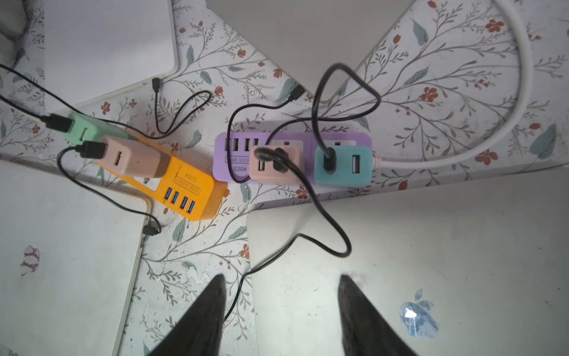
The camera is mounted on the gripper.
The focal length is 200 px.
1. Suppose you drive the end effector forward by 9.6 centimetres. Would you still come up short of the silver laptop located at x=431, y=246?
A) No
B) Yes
A) No
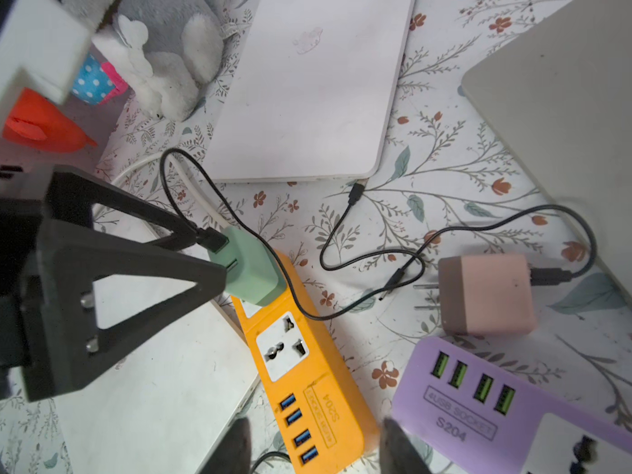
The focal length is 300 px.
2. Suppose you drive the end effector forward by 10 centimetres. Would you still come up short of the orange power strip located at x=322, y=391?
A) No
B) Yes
A) No
